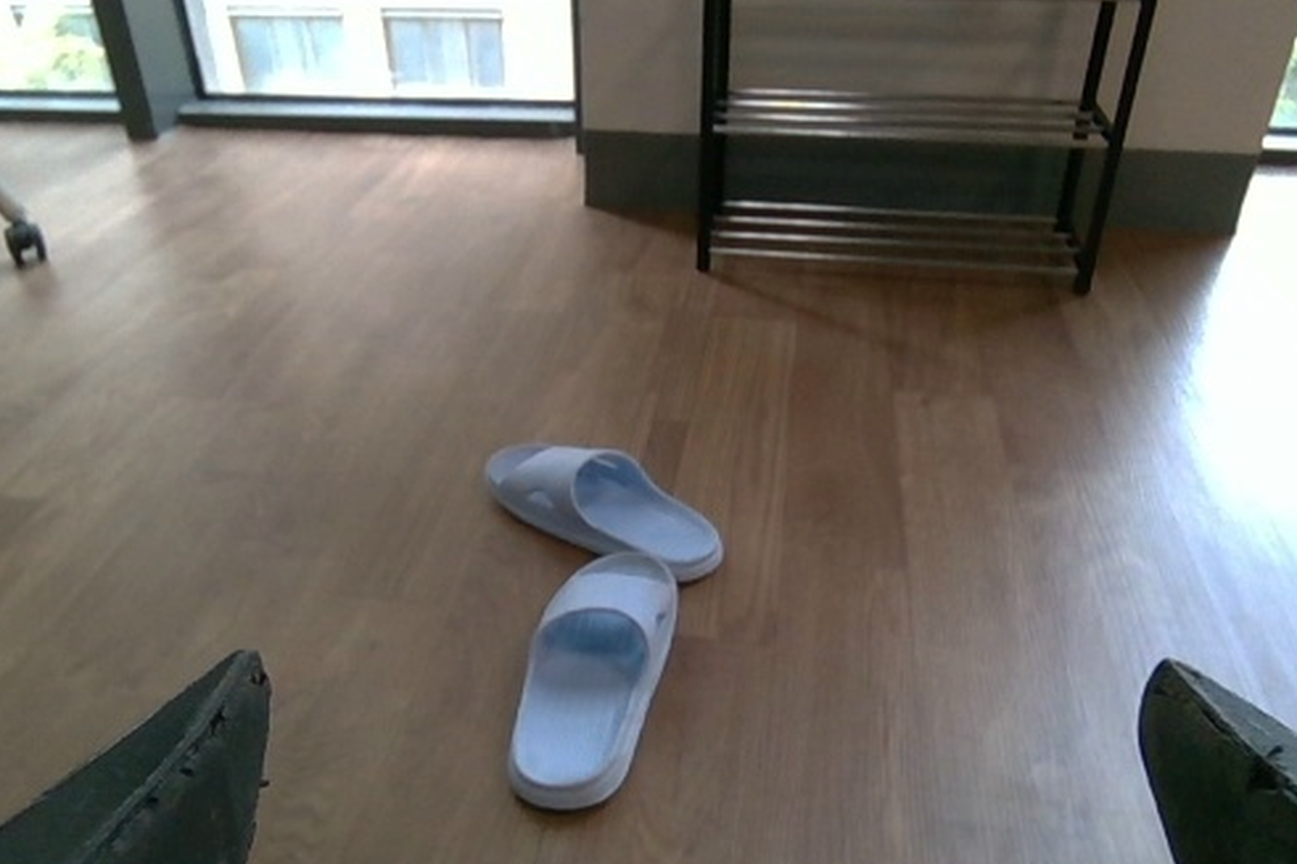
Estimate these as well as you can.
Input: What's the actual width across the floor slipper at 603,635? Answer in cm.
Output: 9.3
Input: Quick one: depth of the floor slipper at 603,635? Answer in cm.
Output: 76.5
